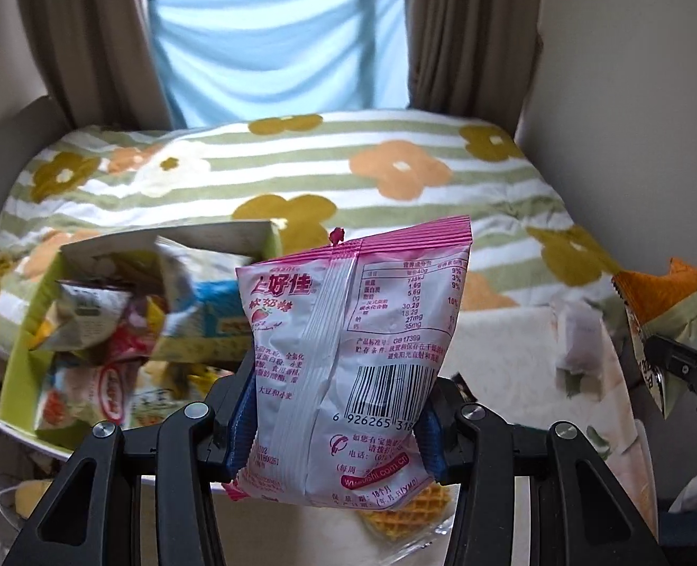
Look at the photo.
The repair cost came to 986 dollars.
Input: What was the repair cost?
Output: 986 dollars
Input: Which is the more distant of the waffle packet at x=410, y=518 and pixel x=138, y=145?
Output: Pixel x=138, y=145.
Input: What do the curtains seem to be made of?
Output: Fabric
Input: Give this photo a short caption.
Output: Gripper holding up a snack packet
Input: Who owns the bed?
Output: The photo doesn't show who owns it.
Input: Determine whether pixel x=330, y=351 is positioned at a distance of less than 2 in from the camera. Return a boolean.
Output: False
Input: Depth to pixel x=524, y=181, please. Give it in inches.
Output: About 35.8 in.
